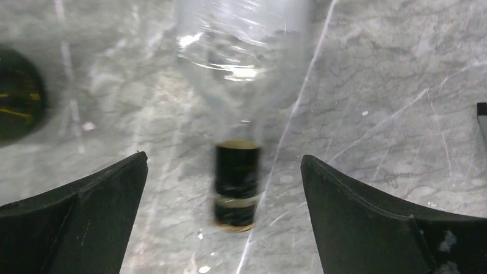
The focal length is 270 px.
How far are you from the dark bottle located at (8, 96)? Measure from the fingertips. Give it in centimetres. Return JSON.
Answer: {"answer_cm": 13}
